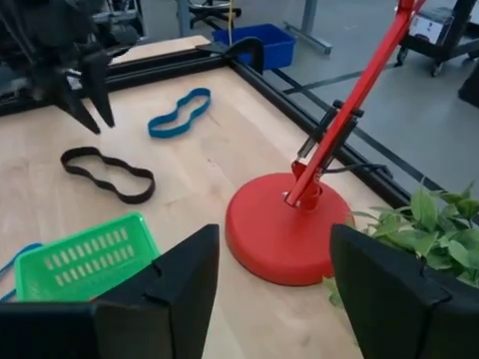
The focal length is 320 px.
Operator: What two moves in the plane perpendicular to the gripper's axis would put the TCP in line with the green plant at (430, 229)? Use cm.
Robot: right by 10.3 cm, then down by 4.0 cm
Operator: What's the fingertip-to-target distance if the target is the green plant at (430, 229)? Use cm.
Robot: approximately 13.4 cm
